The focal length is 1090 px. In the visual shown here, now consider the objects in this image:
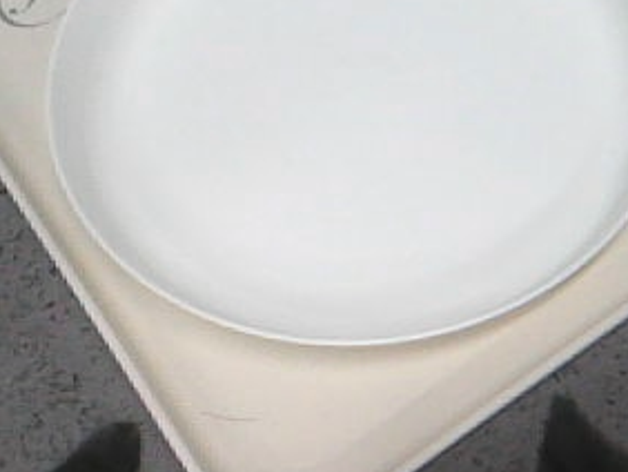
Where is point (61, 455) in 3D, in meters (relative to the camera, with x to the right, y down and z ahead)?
(-0.067, 0.058, 0.292)

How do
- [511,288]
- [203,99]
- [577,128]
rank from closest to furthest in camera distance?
[511,288] < [577,128] < [203,99]

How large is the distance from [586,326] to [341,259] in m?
0.07

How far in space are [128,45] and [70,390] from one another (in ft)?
0.38

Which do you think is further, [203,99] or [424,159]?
[203,99]

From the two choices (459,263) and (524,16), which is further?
(524,16)

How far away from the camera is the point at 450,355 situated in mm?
292

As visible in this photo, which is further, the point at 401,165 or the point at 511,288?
the point at 401,165

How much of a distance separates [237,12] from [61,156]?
0.266ft

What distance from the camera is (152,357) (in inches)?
11.89

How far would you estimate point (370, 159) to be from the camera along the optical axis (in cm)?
32.5

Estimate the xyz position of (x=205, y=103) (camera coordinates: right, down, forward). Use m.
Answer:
(-0.034, -0.041, 0.342)

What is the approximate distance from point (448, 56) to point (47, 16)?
0.14m

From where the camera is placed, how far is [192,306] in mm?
295

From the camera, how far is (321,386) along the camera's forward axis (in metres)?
0.29

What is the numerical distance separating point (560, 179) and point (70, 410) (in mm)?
152

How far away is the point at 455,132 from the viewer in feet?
1.07

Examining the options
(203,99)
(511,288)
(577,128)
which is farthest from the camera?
(203,99)

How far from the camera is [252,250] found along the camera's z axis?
0.31 m

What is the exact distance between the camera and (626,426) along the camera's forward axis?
277mm

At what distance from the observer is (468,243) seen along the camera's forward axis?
0.31 m

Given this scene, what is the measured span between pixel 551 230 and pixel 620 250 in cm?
2.0

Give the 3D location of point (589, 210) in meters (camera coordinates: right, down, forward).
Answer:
(0.078, -0.007, 0.305)
